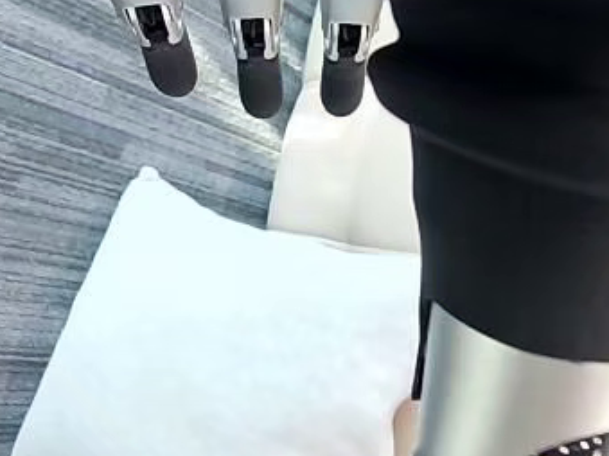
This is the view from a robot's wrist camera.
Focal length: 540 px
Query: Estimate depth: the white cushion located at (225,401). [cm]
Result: 43.9 centimeters
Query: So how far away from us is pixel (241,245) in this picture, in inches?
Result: 19.2 inches
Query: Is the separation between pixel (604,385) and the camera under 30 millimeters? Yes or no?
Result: no
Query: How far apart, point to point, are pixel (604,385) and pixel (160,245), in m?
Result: 0.503 meters
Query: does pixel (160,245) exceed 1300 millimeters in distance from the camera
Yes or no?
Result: no
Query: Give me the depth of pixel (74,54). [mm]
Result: 604 millimeters
